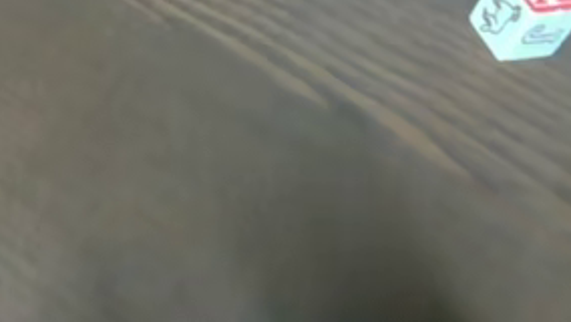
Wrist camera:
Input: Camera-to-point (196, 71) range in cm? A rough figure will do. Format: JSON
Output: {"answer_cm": 27}
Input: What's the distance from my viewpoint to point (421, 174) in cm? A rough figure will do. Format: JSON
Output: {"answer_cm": 27}
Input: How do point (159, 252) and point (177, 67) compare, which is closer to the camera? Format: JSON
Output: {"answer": "point (159, 252)"}
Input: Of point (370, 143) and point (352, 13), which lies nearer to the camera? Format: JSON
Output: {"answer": "point (370, 143)"}
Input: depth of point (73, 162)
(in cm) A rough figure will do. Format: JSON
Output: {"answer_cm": 23}
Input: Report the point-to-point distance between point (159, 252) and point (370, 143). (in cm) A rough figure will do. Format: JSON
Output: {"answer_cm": 10}
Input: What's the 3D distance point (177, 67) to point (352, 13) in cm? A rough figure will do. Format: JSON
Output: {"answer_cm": 9}
